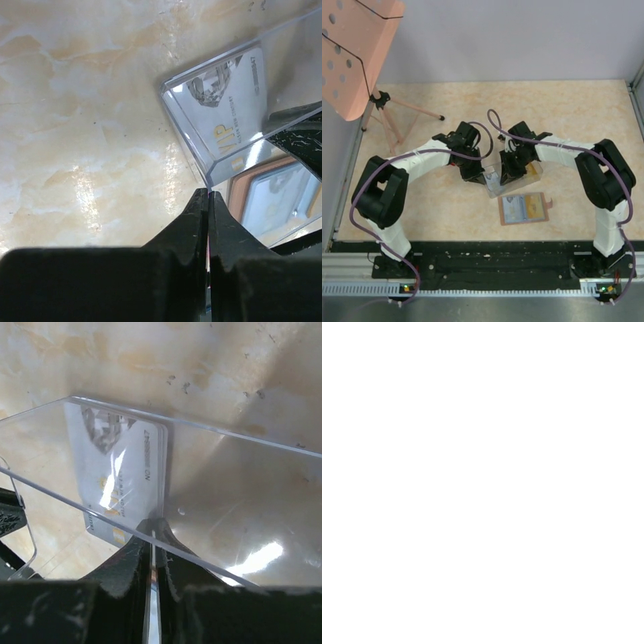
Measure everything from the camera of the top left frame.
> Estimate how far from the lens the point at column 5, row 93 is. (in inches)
about 5.0in
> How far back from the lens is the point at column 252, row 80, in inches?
about 6.1in
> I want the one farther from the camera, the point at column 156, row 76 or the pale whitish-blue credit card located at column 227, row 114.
the pale whitish-blue credit card located at column 227, row 114
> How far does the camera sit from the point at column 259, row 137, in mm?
about 186mm
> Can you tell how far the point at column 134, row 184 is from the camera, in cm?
about 18.6cm
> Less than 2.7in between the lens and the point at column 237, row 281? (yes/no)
yes
